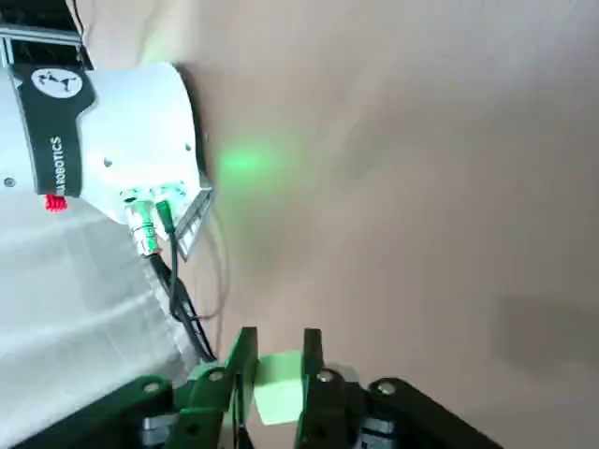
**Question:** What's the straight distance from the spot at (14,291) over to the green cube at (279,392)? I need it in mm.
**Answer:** Approximately 749 millimetres.

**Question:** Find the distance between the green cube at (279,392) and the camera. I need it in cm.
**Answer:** Approximately 13.8 centimetres.

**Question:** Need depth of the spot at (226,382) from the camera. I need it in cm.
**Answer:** Approximately 10.7 centimetres.

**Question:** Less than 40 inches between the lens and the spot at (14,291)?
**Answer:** Yes.

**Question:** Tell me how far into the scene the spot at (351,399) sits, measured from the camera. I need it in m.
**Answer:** Approximately 0.104 metres.

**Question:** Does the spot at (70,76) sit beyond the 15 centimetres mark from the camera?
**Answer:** Yes.

